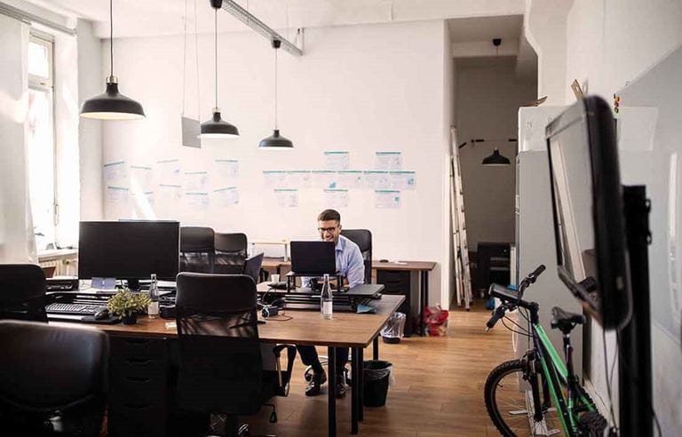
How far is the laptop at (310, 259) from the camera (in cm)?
419.9
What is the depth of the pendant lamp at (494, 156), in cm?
907.8
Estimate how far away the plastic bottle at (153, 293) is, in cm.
399.4
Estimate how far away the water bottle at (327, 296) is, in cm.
380.3
